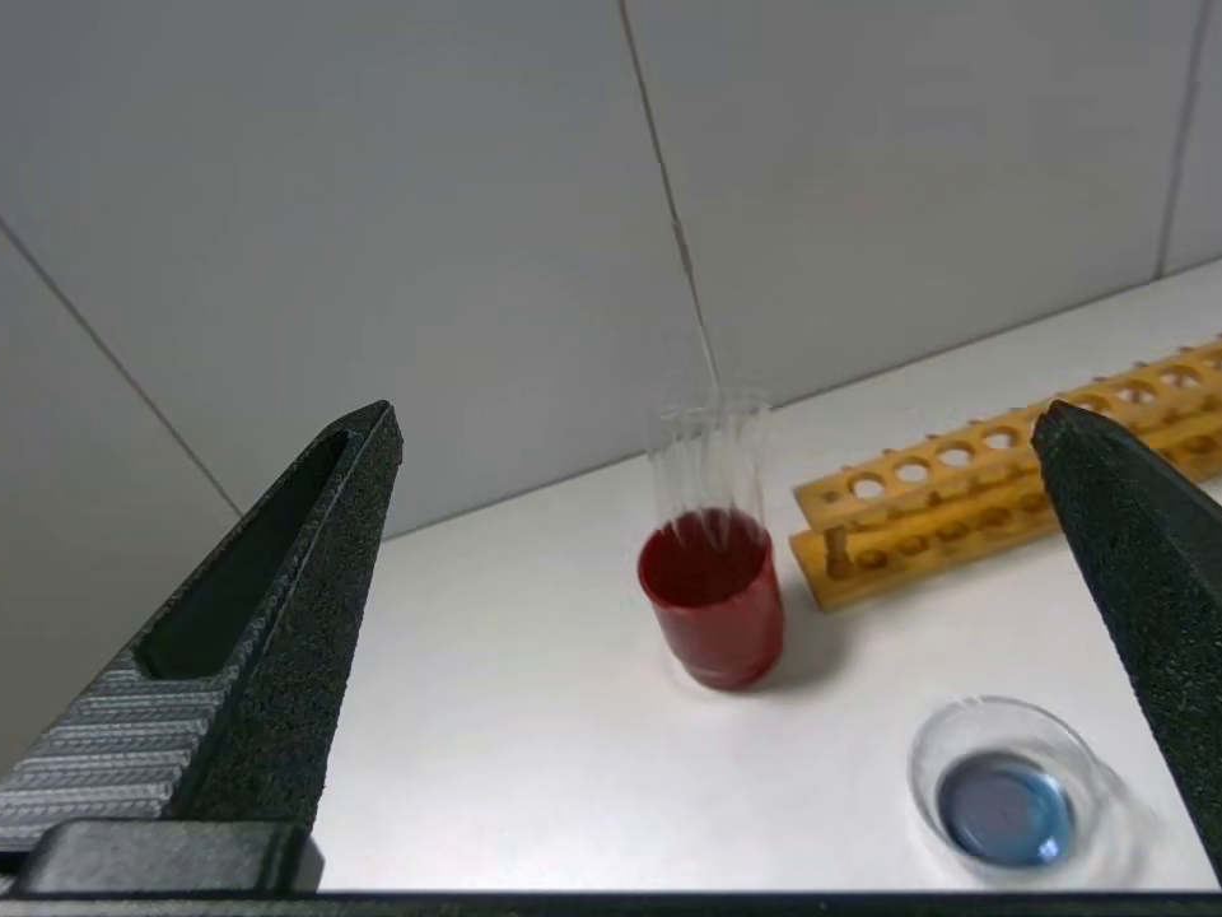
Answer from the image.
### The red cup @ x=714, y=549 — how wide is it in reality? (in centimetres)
around 7.2 centimetres

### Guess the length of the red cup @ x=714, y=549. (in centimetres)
around 11.3 centimetres

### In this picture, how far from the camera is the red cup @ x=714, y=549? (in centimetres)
around 50.8 centimetres

